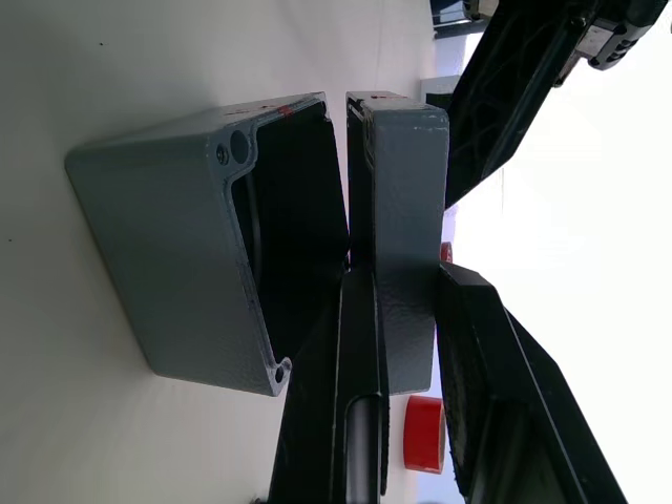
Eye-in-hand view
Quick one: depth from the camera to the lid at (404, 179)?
8.3 cm

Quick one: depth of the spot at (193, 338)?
10.4 cm

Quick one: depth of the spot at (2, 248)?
7.9 cm

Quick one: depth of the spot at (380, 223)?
8.6 cm

